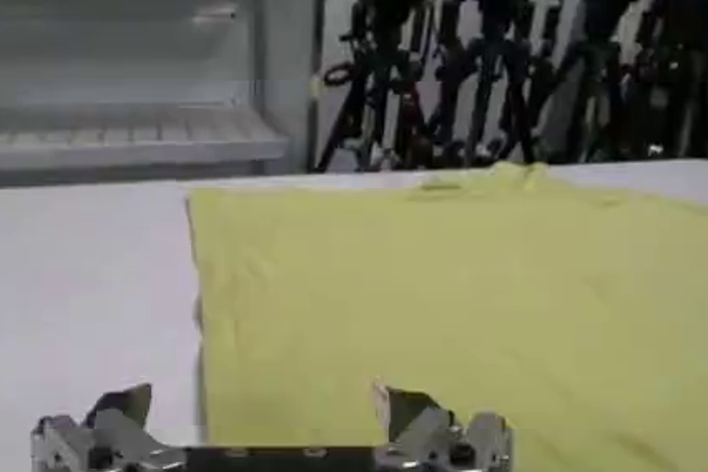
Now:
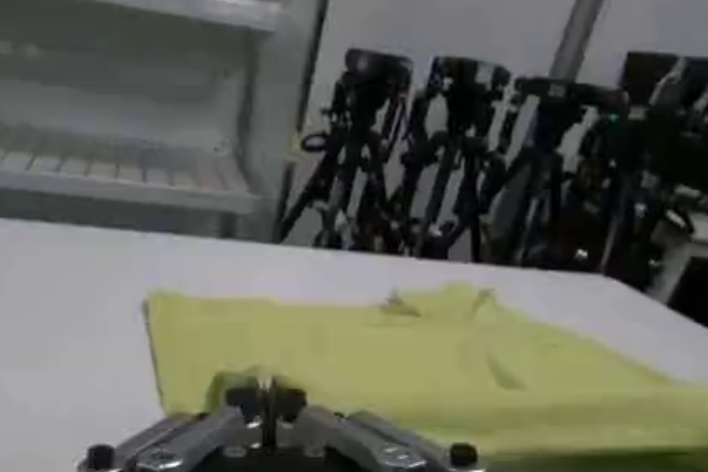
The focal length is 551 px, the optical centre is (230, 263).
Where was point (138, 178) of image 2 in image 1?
[155, 137]
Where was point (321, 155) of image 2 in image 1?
[347, 88]
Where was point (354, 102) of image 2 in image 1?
[376, 20]
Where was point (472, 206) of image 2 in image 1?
[521, 119]
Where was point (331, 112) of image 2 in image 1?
[351, 37]
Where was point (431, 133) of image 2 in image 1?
[465, 42]
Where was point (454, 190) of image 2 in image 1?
[498, 102]
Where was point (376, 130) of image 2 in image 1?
[404, 48]
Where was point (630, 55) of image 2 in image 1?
out of view
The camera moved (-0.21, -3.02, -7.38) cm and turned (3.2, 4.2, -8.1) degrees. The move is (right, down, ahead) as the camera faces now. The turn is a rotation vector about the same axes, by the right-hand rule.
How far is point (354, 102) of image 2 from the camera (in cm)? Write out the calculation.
Match in image 1: (376, 20)
Lens distortion: small
With the camera's turn undone = (376, 20) rotated by (-3.2, -4.2, 8.1) degrees = (360, 79)
Disparity in y = 79 - 102 = -23 px
Pixels from centre = 79 - 263 = -184 px
Depth = (focal length · move down - pixels from centre · move ahead) / disparity = (551 · (-3.02) - (-184) · (-7.38)) / (-23) = (-1664.02 - 1357.92) / (-23) = -3021.94 / (-23) = 131.4 cm
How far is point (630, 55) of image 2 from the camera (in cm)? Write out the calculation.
Match in image 1: out of view, so can't triangulate
Depth by eye ≈ 182.4 cm
